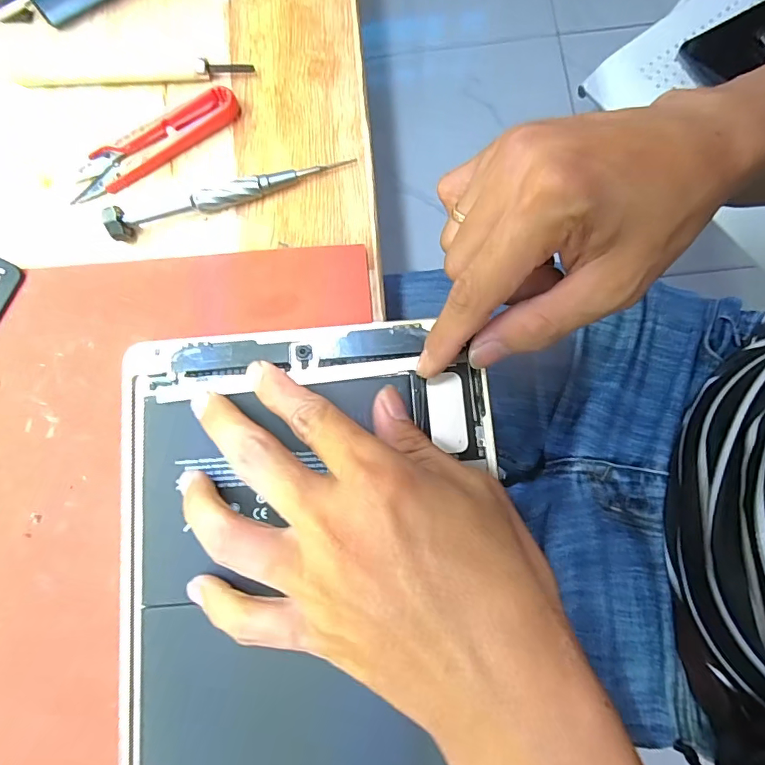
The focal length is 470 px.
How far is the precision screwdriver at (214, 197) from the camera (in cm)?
23.9
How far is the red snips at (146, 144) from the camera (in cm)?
24.8
